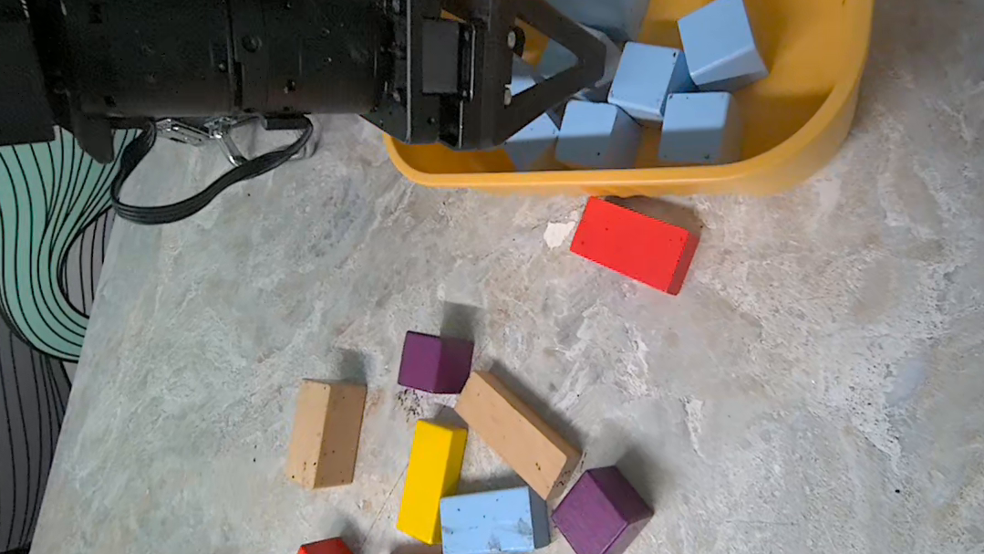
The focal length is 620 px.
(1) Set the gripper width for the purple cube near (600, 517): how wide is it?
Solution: 3.7 centimetres
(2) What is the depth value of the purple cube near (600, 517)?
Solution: 27.5 centimetres
